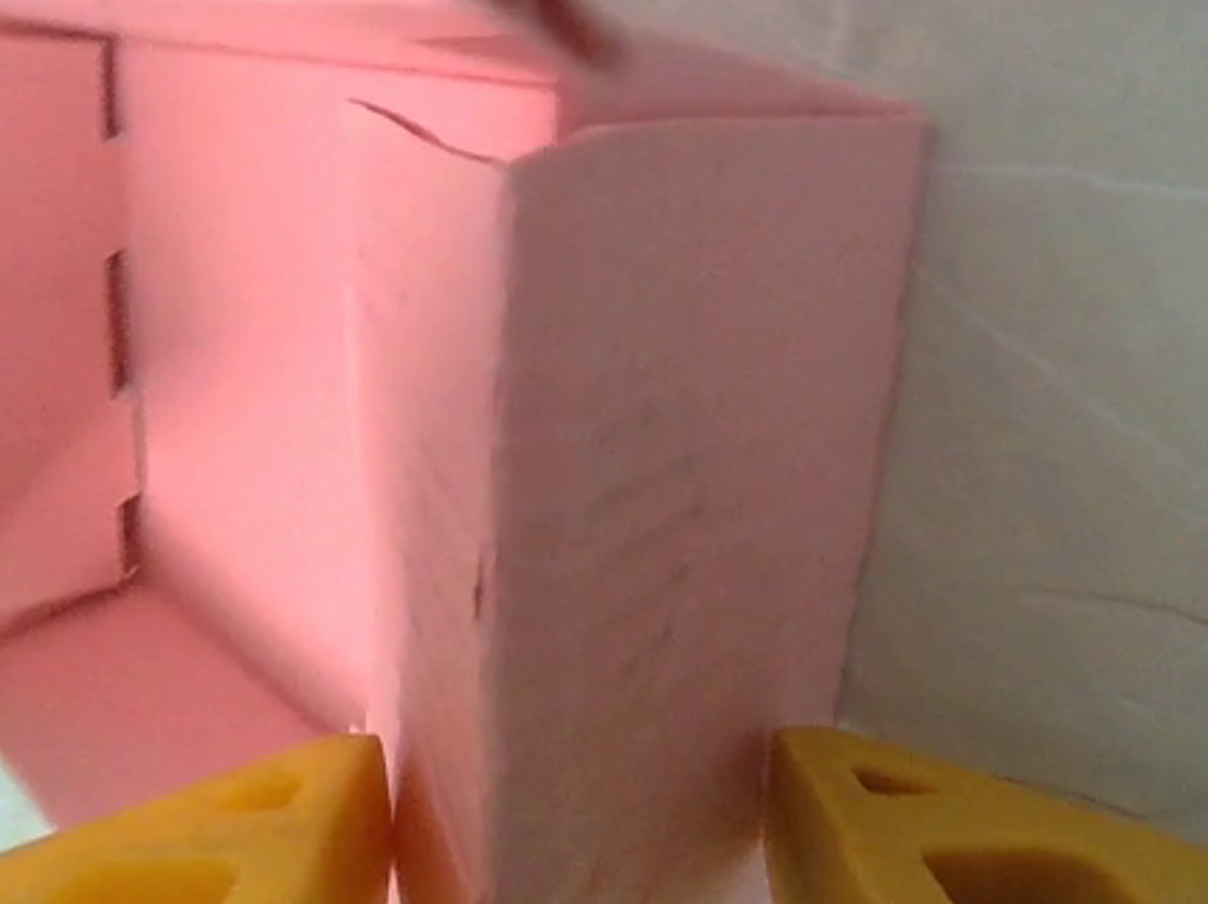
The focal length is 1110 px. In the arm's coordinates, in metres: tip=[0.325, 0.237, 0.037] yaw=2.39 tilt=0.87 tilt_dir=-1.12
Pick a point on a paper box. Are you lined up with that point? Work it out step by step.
Paper box: at (626, 485)
Where the gripper would land if lowered vertically: (573, 792)
Offset right in the picture ≈ 0.014 m
Offset up in the picture ≈ 0.031 m
Picture right, in the arm's axes = (cos(yaw), sin(yaw)) = (cos(2.39), sin(2.39)) = (-0.731, 0.683)
Picture up, in the arm's axes = (-sin(yaw), cos(yaw)) = (-0.683, -0.731)
Move = offset right * picture right + offset up * picture up = 0.014 * (-0.731, 0.683) + 0.031 * (-0.683, -0.731) = (-0.031, -0.013) m
Goal = tip + move = (0.325, 0.237) + (-0.031, -0.013) = (0.294, 0.224) m
Distance to move = sqrt((-0.031)^2 + (-0.013)^2) = 0.034 m
Lined up (within 0.02 m)? 0.034 >= 0.02, so no
